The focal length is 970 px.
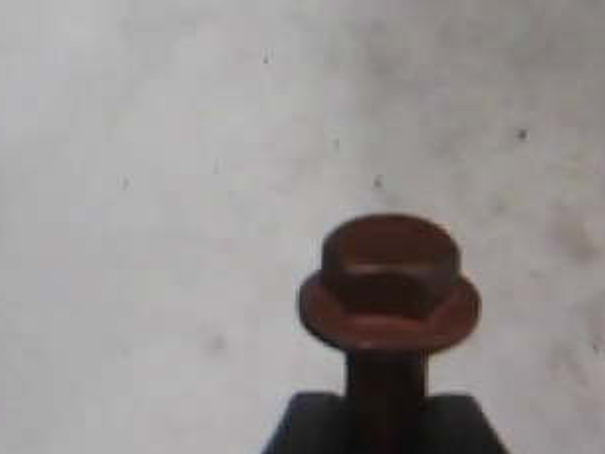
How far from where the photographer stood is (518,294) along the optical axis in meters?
0.337

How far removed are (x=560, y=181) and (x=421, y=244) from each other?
0.248 m

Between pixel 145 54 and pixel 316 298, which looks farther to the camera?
pixel 145 54

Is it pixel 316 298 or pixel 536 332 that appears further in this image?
pixel 536 332

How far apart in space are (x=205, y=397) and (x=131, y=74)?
0.123 meters

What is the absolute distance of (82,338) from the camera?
36.0 cm

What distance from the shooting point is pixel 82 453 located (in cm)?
35.3

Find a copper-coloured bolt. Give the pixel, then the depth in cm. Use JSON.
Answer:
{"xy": [387, 282], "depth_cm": 10.3}

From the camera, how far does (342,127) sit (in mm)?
355

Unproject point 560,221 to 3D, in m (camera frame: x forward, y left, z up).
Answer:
(0.338, -0.091, 0.002)

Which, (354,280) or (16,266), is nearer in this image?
(354,280)

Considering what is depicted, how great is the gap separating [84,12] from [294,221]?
0.115 metres

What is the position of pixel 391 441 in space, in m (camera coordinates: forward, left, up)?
(0.112, -0.010, -0.024)

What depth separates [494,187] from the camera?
13.52 inches

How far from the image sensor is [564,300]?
33.4 centimetres

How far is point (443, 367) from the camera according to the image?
0.337 m

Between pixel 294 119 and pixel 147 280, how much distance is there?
79 mm

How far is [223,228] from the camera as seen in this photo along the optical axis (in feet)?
1.171
